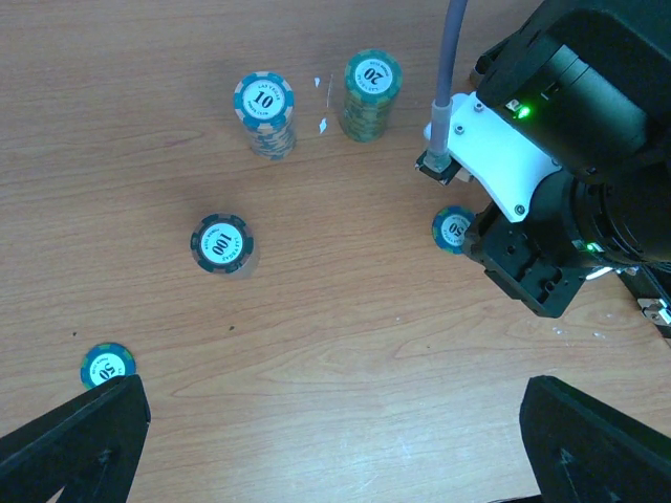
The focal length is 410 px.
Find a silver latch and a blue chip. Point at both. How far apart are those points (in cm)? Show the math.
Silver latch: at (655, 308), depth ≈ 32.3 cm
Blue chip: at (453, 220), depth ≈ 33.8 cm
Difference across the image ≈ 17.3 cm
Depth difference = 33.8 - 32.3 = 1.5 cm
Total distance = sqrt(difference across the image^2 + depth difference^2) = sqrt(17.3^2 + 1.5^2) = 17.4 cm
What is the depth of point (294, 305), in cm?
32.4
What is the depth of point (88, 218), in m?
0.321
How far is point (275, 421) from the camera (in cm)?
31.4
